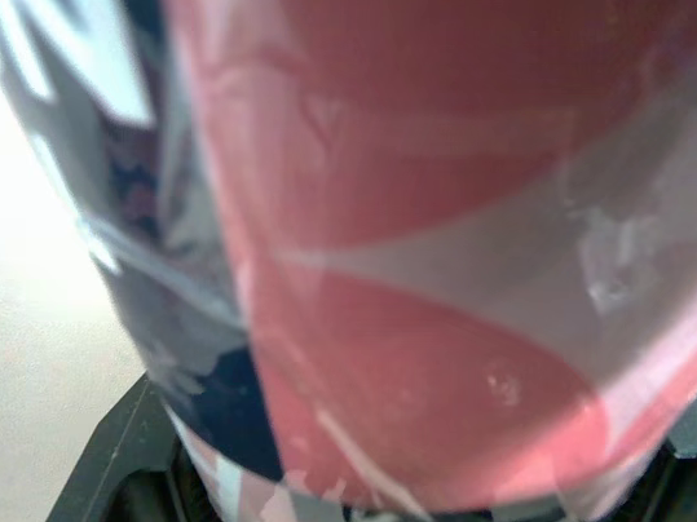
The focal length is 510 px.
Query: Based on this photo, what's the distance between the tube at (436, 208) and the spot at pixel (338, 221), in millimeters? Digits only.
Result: 9
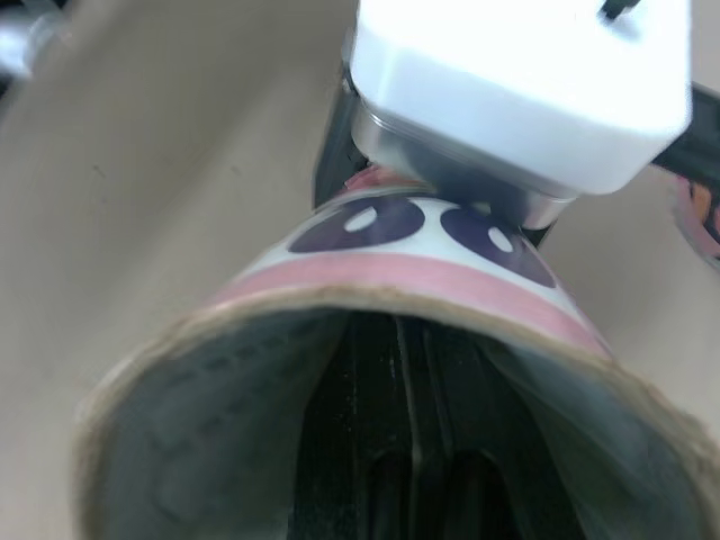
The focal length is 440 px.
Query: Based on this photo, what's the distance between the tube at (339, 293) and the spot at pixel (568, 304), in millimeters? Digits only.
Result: 31
